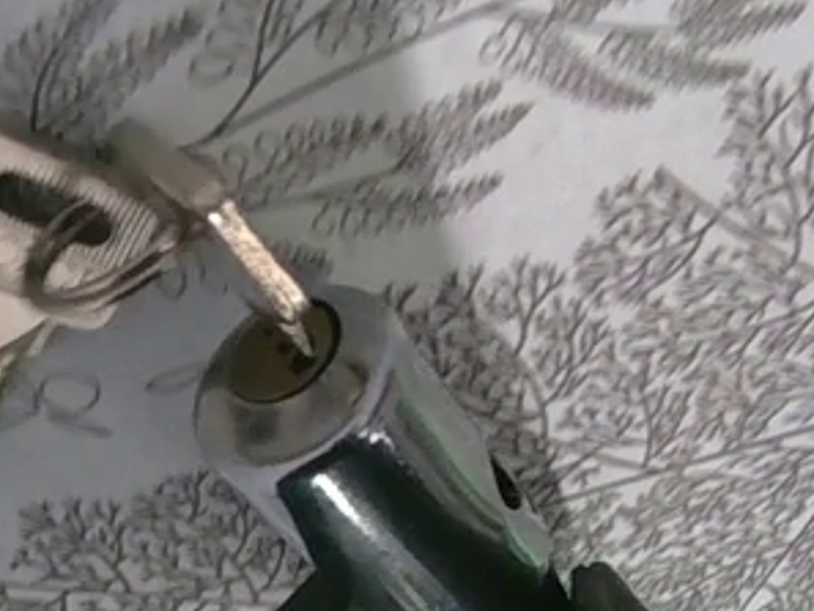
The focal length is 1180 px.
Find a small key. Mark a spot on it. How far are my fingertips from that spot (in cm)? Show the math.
Where the fingertips would meet: pixel (468, 577), depth ≈ 14.9 cm
Small key: pixel (185, 182), depth ≈ 10.1 cm
Ahead = object depth − fingertip depth = 10.1 − 14.9 = -4.8 cm
Right of the fingertips ≈ -2.3 cm
Down from the fingertips ≈ -4.0 cm
Total distance = √(ahead² + right² + down²) = √((-4.8)² + (-2.3)² + (-4.0)²) = 6.7 cm
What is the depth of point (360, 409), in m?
0.105
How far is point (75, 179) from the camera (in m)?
0.097
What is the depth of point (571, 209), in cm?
11.8
